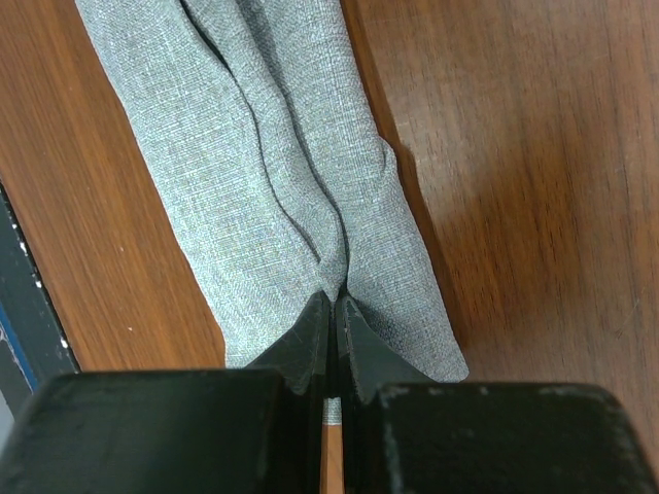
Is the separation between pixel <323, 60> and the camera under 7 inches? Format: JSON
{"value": true}
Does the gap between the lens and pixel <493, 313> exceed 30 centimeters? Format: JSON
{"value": false}
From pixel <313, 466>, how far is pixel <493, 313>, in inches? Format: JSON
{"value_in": 3.4}
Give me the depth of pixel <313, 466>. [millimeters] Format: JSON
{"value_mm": 68}
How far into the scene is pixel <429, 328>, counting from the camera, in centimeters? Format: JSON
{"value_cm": 13.5}
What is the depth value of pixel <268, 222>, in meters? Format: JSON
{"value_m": 0.145}
